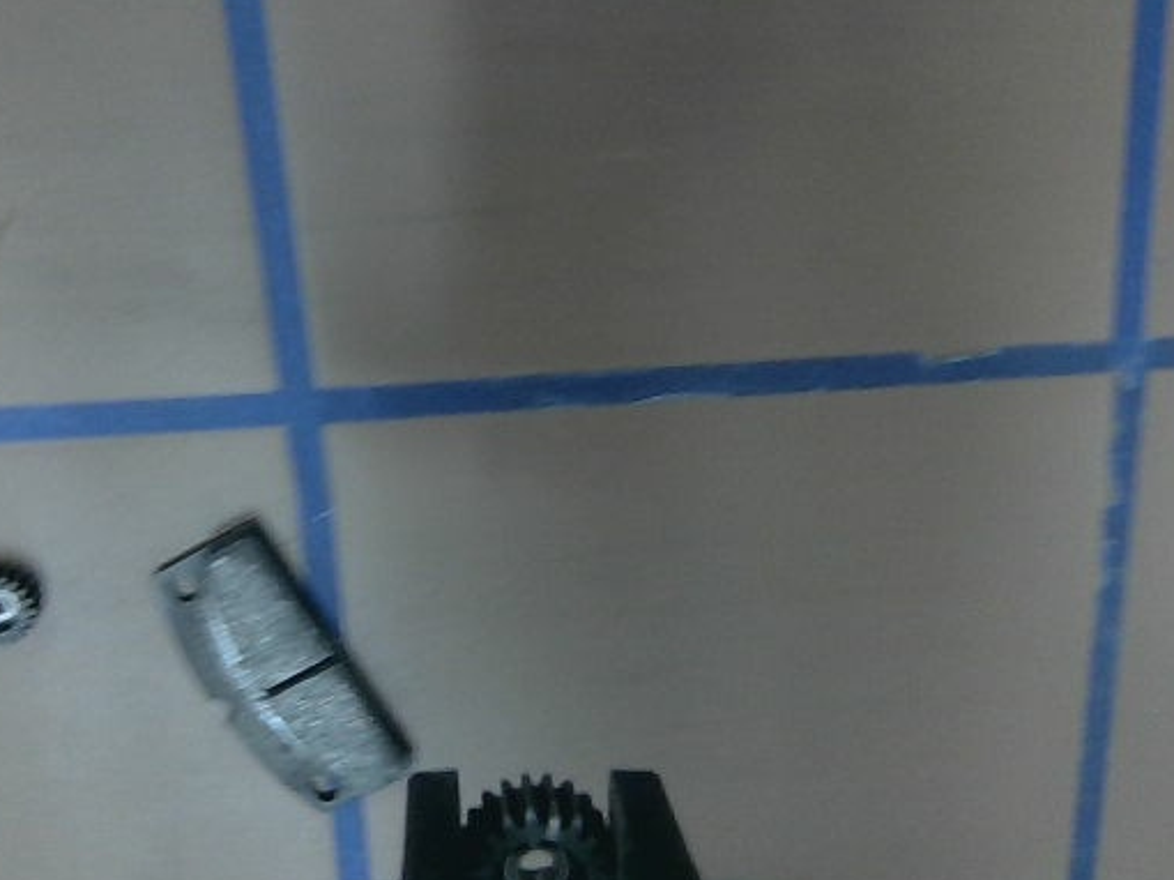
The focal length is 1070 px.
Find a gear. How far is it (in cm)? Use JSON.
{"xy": [553, 844], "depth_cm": 14.0}
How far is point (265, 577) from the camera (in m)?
0.295
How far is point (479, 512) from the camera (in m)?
0.307
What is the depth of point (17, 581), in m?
0.298
